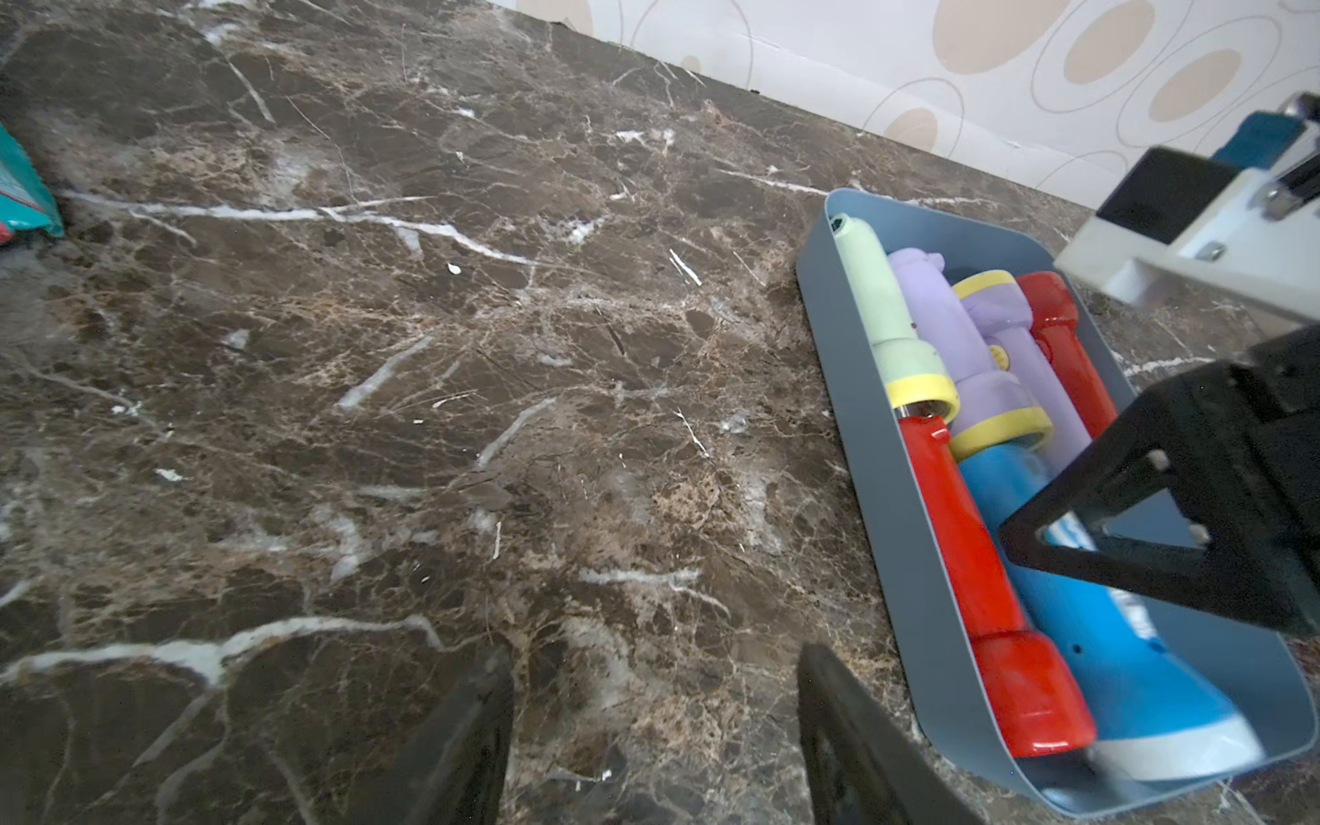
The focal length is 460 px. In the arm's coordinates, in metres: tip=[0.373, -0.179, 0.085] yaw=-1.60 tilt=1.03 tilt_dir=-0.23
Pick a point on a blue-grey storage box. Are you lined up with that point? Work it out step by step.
Blue-grey storage box: at (960, 731)
Spot straight below the gripper: (587, 684)
Gap right in the image ≈ 0.128 m
Gap up in the image ≈ -0.014 m
Image right, in the arm's axes = (cos(yaw), sin(yaw)) = (cos(-1.60), sin(-1.60)) = (-0.029, -1.000)
Image up, in the arm's axes = (-sin(yaw), cos(yaw)) = (1.000, -0.029)
Move = gap right × image right + gap up × image up = 0.128 × (-0.029, -1.000) + (-0.014) × (1.000, -0.029) = (-0.018, -0.128) m
New position = tip + move = (0.373, -0.179) + (-0.018, -0.128) = (0.355, -0.307) m
Distance to move = √((-0.018)² + (-0.128)²) = 0.129 m
Lined up (within 0.02 m)? 0.129 ≥ 0.02, so no
